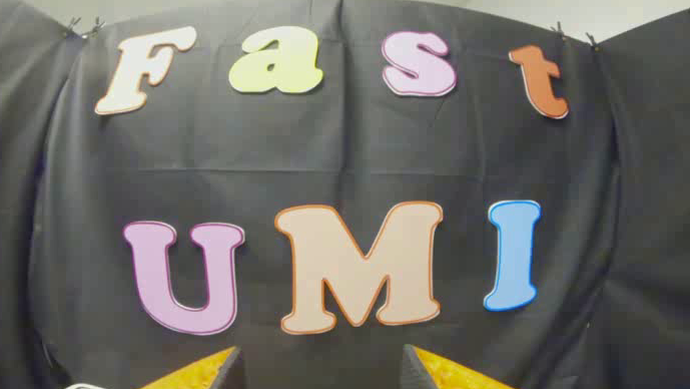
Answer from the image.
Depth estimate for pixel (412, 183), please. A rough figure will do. The camera sees pixel (412, 183) at a depth of 71 cm.
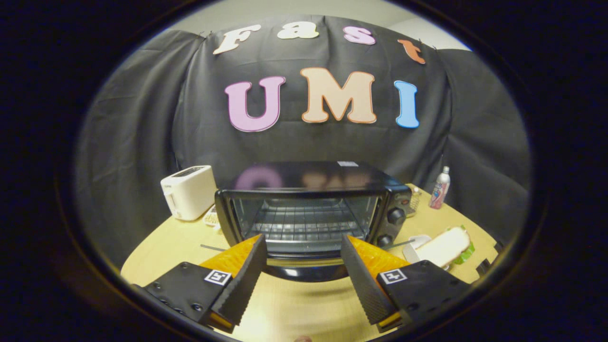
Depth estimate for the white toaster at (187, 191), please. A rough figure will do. The camera sees the white toaster at (187, 191) at a depth of 36 cm.
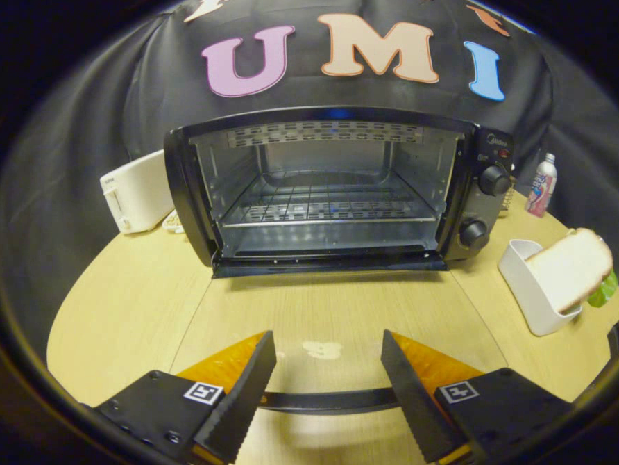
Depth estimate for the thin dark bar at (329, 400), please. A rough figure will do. The camera sees the thin dark bar at (329, 400) at a depth of 12 cm.
